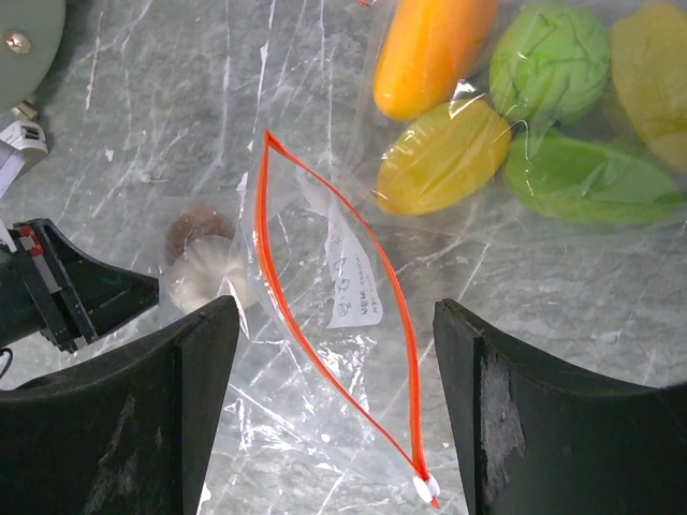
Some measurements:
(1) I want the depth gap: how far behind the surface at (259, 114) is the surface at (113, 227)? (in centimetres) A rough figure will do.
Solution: About 7 cm
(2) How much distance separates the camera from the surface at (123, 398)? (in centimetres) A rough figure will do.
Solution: About 8 cm
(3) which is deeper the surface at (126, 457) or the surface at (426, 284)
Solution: The surface at (426, 284)
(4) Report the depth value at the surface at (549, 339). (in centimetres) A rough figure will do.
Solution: About 28 cm
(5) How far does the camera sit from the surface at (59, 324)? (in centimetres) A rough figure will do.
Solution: About 30 cm
